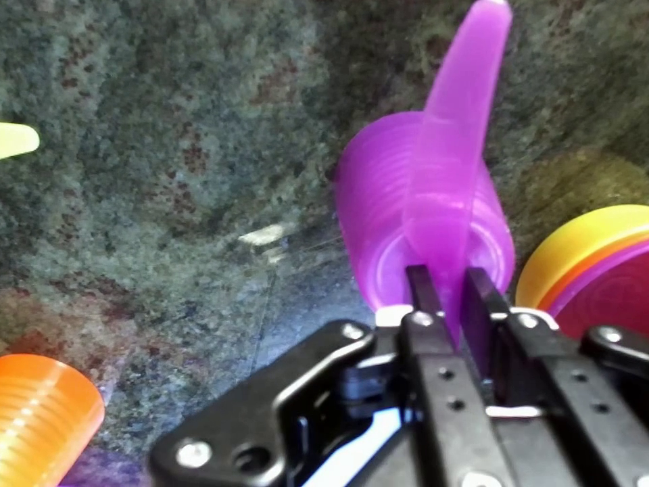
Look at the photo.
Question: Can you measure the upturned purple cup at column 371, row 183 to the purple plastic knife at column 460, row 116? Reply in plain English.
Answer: Somewhere around 54mm.

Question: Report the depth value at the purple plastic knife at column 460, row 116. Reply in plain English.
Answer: It's roughly 144mm from the lens.

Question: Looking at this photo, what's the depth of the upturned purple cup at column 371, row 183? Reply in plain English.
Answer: Looks like 192mm.

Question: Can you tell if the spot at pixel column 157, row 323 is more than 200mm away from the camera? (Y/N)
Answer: Y.

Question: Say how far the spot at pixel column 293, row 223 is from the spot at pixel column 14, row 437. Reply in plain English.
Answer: The distance is about 183mm.

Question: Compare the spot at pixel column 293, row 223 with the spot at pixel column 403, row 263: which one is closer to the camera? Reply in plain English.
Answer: The spot at pixel column 403, row 263, it seems.

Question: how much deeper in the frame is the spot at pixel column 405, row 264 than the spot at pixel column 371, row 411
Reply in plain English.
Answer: 49mm more distance.

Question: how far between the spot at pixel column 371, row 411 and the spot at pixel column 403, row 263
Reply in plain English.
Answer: Looks like 62mm.

